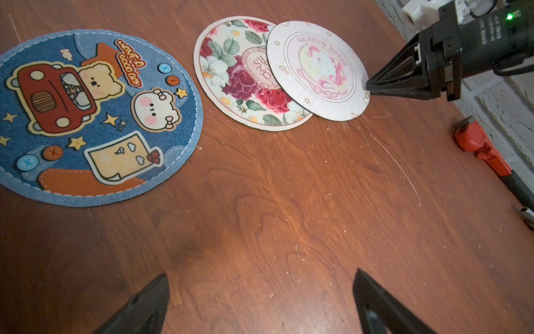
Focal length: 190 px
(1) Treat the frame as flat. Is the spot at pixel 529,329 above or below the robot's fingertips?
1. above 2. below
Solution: 2
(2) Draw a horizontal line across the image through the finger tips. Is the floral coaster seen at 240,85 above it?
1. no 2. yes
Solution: 2
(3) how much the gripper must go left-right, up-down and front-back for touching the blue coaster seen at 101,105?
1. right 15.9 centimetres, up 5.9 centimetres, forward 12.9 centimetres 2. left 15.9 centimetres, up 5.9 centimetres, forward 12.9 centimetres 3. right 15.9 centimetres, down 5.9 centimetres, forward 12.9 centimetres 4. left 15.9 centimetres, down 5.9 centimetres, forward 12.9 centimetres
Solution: 2
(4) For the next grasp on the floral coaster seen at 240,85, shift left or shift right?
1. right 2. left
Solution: 2
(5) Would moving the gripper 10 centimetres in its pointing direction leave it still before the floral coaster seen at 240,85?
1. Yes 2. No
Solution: 1
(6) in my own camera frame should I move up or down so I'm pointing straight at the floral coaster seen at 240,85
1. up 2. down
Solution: 1
